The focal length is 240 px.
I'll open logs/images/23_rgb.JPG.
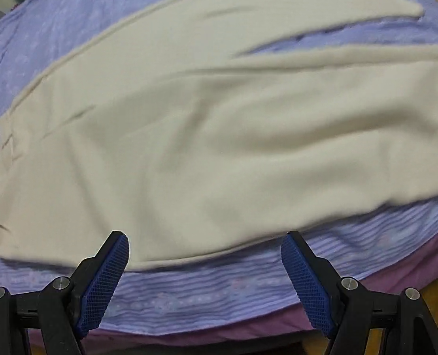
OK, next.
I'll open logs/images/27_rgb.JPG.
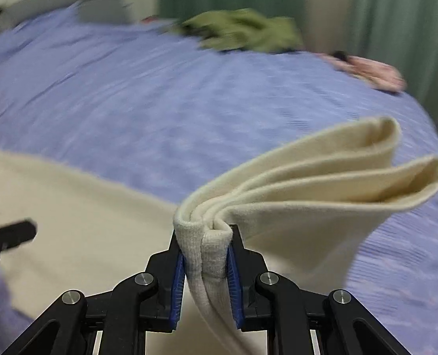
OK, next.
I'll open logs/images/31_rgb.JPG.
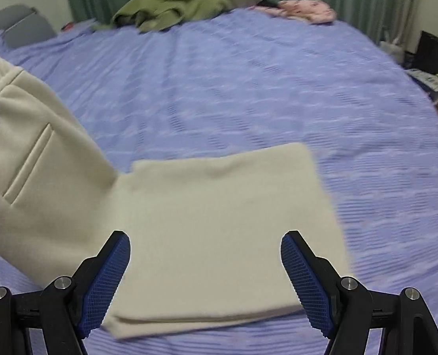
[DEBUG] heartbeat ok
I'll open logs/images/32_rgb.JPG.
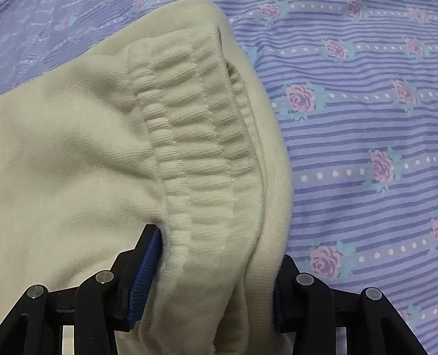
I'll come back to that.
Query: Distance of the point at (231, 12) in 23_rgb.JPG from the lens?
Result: Approx. 12.6 in
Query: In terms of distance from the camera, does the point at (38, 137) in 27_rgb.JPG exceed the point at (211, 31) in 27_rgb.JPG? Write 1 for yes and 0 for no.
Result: 0
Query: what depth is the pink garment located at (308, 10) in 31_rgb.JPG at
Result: Approx. 37.7 in
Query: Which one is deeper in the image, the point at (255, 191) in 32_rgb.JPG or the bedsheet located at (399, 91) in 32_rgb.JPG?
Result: The bedsheet located at (399, 91) in 32_rgb.JPG
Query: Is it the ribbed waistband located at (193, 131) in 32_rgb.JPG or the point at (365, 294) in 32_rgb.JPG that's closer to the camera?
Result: The point at (365, 294) in 32_rgb.JPG
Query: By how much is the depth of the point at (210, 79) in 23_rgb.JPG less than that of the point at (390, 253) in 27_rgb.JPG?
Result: 2.6 in
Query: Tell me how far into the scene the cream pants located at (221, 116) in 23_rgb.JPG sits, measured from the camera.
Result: Approx. 10.3 in
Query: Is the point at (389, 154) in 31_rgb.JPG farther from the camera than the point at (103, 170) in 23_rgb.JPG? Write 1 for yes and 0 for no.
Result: 1
